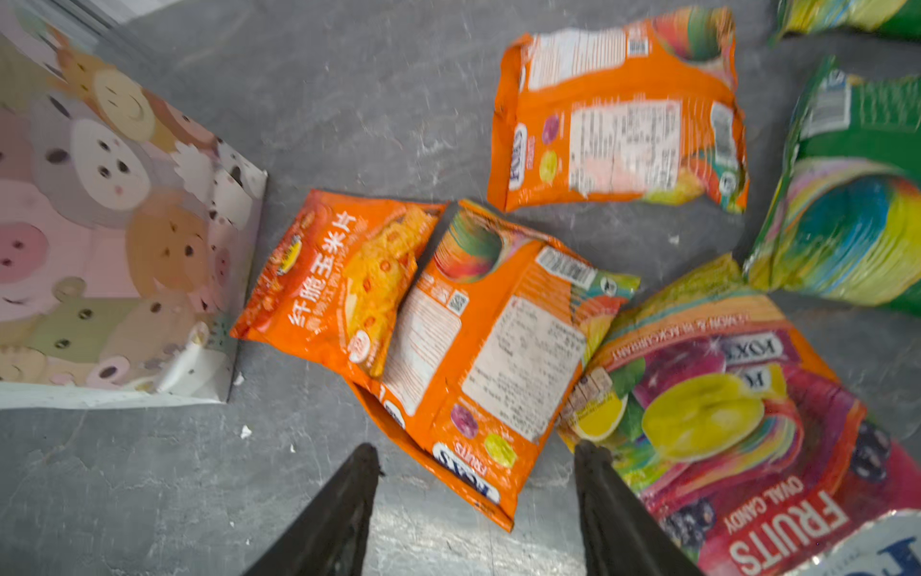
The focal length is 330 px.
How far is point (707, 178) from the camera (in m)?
0.18
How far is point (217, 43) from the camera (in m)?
0.43
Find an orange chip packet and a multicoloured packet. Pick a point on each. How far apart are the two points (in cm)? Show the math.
Orange chip packet: pixel (340, 269), depth ≈ 24.0 cm
Multicoloured packet: pixel (619, 123), depth ≈ 19.1 cm
Gap across the image ≈ 19.9 cm
Depth gap = 24.0 - 19.1 = 4.9 cm
Straight-line distance = sqrt(gap across the image^2 + depth gap^2) = sqrt(19.9^2 + 4.9^2) = 20.5 cm
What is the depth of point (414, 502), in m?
0.21
